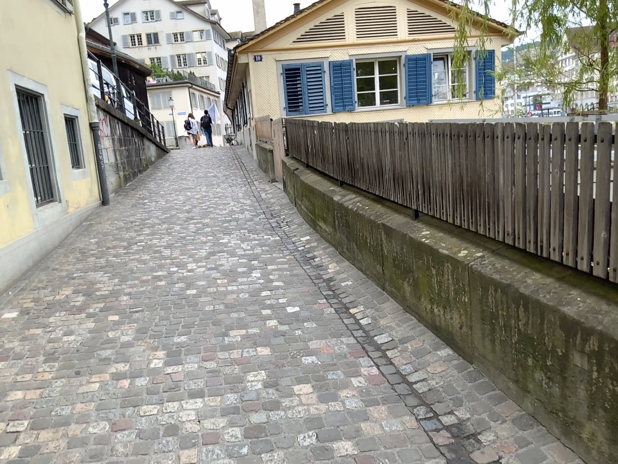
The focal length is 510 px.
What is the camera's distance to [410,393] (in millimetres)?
2605

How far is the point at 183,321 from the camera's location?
361cm

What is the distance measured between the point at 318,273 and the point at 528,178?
2456 millimetres

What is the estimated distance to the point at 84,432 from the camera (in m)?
2.37

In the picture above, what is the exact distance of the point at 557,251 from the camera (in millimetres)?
2152

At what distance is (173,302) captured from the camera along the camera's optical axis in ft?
13.1

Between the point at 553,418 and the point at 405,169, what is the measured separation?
6.17 ft

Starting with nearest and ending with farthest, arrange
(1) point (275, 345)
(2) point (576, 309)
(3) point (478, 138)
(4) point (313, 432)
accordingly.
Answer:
1. (2) point (576, 309)
2. (4) point (313, 432)
3. (3) point (478, 138)
4. (1) point (275, 345)

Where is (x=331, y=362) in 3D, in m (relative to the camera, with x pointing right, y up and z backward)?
(0.16, -0.75, -2.97)

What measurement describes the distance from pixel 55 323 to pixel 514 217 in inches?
123

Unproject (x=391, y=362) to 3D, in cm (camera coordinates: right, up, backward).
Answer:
(50, -74, -292)

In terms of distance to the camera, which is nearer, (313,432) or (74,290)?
(313,432)

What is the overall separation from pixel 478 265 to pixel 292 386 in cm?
115

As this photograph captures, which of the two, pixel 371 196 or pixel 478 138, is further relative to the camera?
pixel 371 196

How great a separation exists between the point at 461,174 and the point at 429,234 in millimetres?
461

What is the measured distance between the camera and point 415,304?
132 inches

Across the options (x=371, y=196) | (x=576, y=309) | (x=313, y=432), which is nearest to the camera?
(x=576, y=309)

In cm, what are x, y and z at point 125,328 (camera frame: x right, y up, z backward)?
(-122, -66, -351)

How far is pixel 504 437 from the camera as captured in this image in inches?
86.8

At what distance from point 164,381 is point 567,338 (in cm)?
201

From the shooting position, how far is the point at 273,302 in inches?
154

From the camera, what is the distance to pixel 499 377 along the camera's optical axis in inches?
99.0
